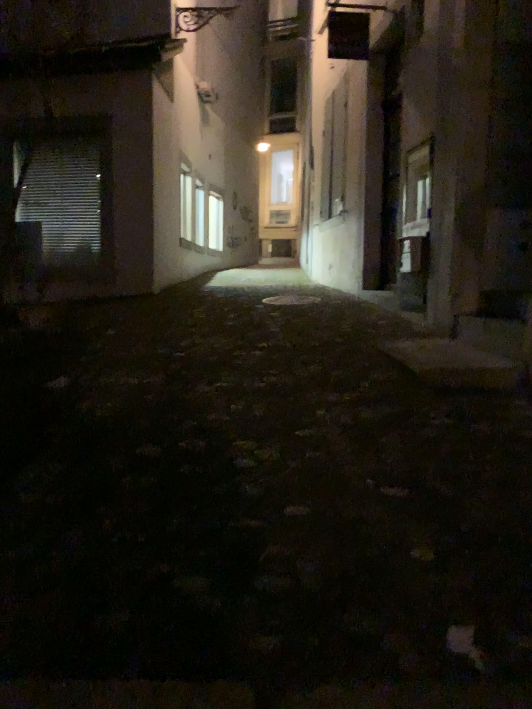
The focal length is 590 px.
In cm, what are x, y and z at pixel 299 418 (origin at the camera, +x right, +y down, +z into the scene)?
(17, 36, 296)

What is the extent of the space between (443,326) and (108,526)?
338 centimetres

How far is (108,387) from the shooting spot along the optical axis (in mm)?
3283

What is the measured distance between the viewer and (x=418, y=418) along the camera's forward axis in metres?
2.99

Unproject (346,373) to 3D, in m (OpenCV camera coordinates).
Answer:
(0.51, 0.17, 3.65)

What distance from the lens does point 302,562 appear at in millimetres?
1878

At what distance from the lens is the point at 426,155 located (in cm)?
481

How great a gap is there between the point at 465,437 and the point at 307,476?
85cm

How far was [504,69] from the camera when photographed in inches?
171

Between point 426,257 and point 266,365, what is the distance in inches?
77.0

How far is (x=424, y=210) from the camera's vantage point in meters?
4.94

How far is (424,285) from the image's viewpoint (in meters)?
4.97

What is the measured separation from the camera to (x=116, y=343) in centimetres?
436

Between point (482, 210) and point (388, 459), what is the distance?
2.69 meters

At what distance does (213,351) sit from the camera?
4.12 metres

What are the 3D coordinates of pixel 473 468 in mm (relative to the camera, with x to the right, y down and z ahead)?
(889, 517, 2496)
